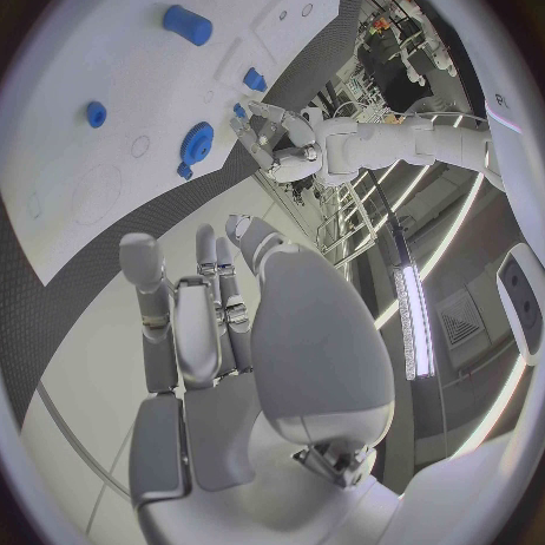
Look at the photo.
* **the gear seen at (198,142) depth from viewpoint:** 0.192 m
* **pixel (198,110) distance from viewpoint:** 0.157 m
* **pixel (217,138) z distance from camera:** 0.254 m
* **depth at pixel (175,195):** 0.269 m
